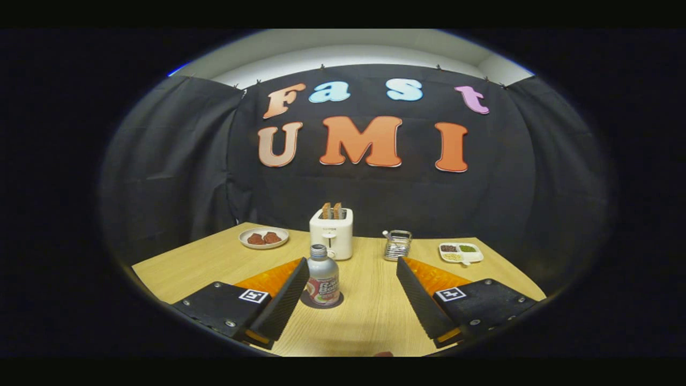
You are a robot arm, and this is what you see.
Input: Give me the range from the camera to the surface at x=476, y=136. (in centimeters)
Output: 64.1 centimeters.
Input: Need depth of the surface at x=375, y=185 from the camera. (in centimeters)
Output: 77.7 centimeters.
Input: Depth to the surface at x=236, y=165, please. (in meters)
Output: 0.871 meters.
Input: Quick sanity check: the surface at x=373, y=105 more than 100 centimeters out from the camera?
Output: No.
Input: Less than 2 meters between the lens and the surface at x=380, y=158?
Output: Yes.
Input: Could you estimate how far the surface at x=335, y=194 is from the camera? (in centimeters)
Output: 82.1 centimeters.
